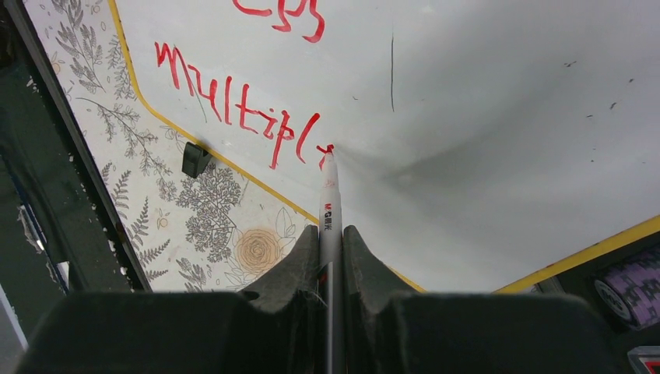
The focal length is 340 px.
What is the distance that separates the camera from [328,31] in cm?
15.2

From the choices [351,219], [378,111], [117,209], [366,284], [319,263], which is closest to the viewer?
[366,284]

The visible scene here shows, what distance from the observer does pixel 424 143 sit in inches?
6.56

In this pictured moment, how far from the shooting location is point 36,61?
0.308m

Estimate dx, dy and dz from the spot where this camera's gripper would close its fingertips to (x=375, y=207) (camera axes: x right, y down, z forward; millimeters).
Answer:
(28, -8, 65)

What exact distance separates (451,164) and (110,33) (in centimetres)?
31.7

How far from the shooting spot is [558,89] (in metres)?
0.121

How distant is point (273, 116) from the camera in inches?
8.10

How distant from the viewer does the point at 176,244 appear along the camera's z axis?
299 millimetres

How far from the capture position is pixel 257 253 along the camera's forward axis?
0.955 ft

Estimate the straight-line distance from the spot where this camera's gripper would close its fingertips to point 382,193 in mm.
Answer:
65

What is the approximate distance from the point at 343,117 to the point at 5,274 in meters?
0.366

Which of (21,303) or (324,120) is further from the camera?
(21,303)

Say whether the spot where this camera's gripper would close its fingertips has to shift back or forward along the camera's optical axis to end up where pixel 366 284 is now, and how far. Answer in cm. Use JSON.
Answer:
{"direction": "back", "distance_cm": 6.7}

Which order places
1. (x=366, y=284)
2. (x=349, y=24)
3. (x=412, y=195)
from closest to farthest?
(x=366, y=284)
(x=349, y=24)
(x=412, y=195)

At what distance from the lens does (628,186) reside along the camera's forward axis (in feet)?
0.425

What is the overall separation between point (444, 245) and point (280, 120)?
0.413 feet

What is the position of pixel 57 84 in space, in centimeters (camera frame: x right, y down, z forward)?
(-25.4, -9.8, 30.6)

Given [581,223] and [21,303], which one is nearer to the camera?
[581,223]

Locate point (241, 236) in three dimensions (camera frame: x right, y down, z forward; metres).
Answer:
(-0.080, 0.040, 0.292)

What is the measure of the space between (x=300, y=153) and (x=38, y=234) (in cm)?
28.1

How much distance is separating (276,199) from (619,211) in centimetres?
22.4

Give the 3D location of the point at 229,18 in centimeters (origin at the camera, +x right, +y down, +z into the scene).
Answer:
(-5.4, -9.0, 17.3)

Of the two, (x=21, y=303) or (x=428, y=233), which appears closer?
(x=428, y=233)

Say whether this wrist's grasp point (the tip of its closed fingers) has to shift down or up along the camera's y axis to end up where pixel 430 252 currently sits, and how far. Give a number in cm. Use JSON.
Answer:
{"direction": "down", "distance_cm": 2.2}

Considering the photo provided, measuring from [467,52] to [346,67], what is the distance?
0.180 ft

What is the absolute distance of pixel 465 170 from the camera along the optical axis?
165 millimetres
